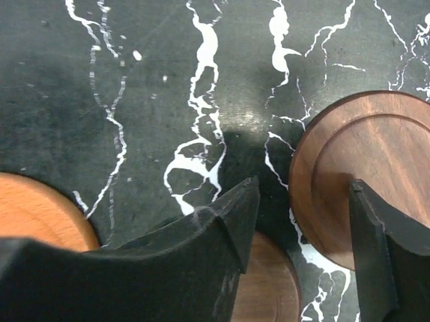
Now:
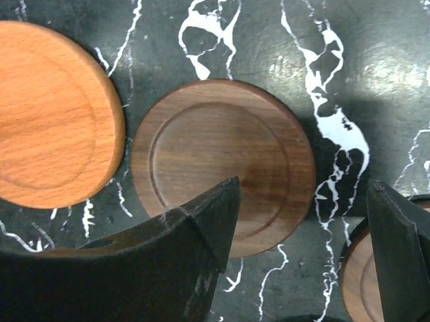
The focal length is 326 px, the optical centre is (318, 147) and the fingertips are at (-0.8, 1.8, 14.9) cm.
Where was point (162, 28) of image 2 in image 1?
[147, 170]
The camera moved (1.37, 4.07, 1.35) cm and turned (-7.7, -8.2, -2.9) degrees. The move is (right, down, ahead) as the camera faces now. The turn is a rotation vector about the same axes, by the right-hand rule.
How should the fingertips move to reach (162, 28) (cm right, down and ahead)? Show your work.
Match in image 1: (147, 170)
Lens distortion: small
Without the rotation = (147, 170) rotated by (7.7, 8.2, 2.9) degrees = (203, 119)
Shift in y = 119 - 28 = 91 px
Pixels from centre = 119 - 147 = -28 px
Depth = (focal length · move down - pixels from centre · move ahead) / shift = (326 · 4.07 - (-28) · 1.35) / 91 = (1326.82 - (-37.8)) / 91 = 1364.62 / 91 = 15.0 cm
Right of the camera = (x - centre x) · depth / focal length = (162 - 318) · 15.0 / 326 = -7.2 cm
Down from the camera = (y - centre y) · depth / focal length = (28 - 147) · 15.0 / 326 = -5.5 cm
From the fingertips = (right, down, depth) - fingertips = (-7.2, -5.5, 15.0) - (-0.8, 1.8, 14.9) = (-6.4, -7.3, 0.1) cm
Would closing now pinch that exact spot? no
